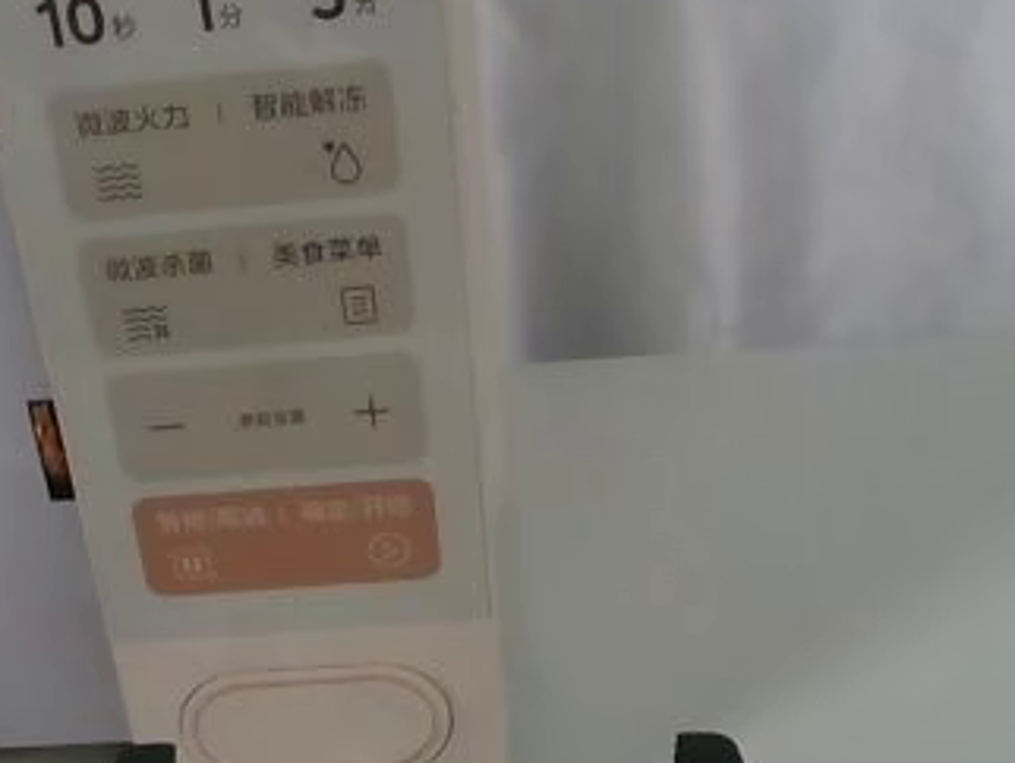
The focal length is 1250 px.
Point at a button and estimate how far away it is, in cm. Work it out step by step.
Position in the image: (313, 726)
Edges: (181, 732), (448, 714)
Span in pixels = √((448 - 181)² + (732 - 714)²) = 268 px
True span ≈ 5.7 cm
Depth = focal length · true span / span in pixels = 1250 · 5.7 / 268 = 26.6 cm
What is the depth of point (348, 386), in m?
0.23
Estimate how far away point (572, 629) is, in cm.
35.3
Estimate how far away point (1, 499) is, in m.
0.25
